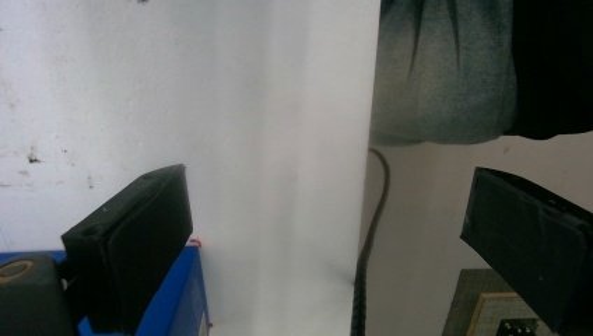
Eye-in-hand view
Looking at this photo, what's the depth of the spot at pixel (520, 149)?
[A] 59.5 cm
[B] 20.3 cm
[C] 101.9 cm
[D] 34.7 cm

[C]

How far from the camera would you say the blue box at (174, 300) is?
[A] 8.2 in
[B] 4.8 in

[A]

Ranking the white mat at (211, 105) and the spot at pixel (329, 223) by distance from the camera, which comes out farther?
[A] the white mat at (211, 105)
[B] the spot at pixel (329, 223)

[B]

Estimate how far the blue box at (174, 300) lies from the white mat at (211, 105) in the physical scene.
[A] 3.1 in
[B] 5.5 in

[B]

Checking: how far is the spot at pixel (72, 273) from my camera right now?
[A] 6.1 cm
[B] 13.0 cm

[A]

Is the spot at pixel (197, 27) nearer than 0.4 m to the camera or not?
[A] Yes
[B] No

[A]

